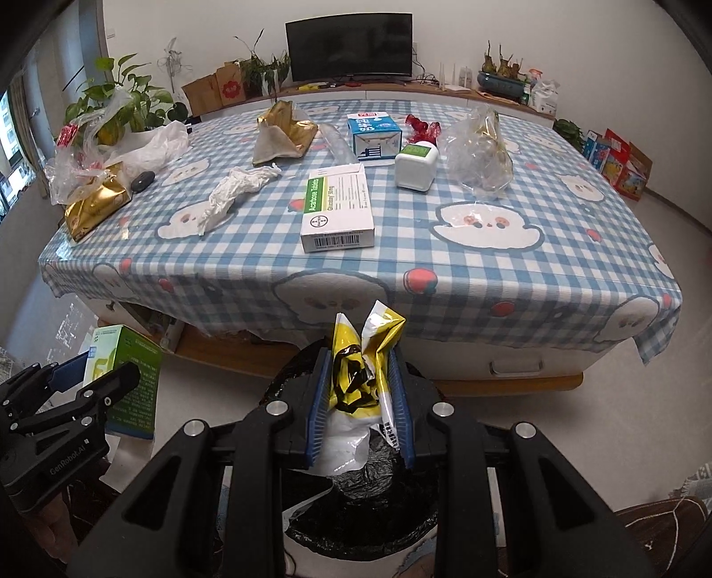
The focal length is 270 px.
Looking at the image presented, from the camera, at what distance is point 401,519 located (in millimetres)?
272

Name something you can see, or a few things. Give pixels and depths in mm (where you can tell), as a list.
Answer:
- gold packet [94, 205]
- barcode [337, 241]: 225 mm
- crumpled tissue [232, 196]: 270 mm
- checked tablecloth [445, 267]: 217 mm

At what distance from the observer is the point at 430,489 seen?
298 millimetres

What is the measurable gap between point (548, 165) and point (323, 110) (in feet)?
1.626

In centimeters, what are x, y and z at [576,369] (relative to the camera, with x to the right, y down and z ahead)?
(41.5, 15.5, 39.7)

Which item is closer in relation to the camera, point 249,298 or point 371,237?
point 371,237

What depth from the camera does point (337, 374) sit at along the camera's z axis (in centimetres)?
10.7

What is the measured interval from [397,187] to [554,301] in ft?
0.674

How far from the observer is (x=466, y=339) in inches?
10.58

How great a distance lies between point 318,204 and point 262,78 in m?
1.602

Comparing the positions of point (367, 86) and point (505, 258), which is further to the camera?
point (367, 86)

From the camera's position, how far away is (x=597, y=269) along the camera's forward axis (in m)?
0.212

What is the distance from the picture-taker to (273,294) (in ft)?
0.795

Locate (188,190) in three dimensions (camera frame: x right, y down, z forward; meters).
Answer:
(-0.263, -0.149, 0.334)

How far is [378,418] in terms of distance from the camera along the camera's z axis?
0.099 meters

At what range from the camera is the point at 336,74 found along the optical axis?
126.2cm

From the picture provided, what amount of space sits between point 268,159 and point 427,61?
1.538 meters

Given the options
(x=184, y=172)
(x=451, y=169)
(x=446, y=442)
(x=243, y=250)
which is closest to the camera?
(x=446, y=442)
